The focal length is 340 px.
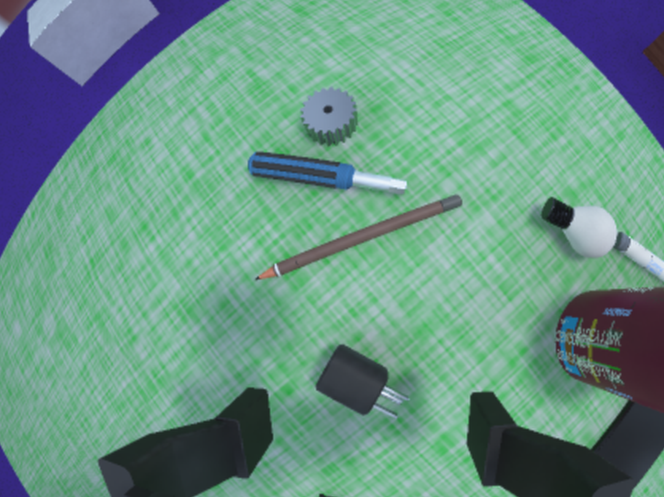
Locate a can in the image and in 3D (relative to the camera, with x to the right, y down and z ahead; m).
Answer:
(661, 346), at (0.134, 0.037, 0.089)

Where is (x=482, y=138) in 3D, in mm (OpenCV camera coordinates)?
(103, -80, 219)

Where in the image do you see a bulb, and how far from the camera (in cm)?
[582, 226], 17.3 cm

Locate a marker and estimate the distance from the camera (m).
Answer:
(647, 259), 0.176 m

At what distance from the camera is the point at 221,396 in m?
0.217

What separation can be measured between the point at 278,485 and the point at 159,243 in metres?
0.195

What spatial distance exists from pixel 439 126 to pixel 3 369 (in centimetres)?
51.0

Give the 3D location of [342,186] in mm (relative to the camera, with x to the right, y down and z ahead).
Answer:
(6, -39, 214)

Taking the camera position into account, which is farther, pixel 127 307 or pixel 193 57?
pixel 193 57

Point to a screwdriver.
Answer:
(320,173)

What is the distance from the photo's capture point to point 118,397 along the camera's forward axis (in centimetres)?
22.8

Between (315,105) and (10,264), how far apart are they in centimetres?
37.0

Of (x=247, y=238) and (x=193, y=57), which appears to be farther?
(x=193, y=57)

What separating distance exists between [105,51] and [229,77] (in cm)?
189.1

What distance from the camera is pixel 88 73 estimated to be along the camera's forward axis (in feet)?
4.657

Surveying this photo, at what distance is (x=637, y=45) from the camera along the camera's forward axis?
1.086m

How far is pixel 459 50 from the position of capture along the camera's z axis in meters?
0.232

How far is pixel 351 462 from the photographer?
7.80 inches

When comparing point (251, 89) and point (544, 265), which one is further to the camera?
point (251, 89)

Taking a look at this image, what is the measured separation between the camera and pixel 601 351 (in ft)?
0.439

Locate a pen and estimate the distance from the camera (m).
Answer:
[362, 235], 0.211 m

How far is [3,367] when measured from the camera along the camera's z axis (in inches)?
10.09

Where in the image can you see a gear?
(329, 123)
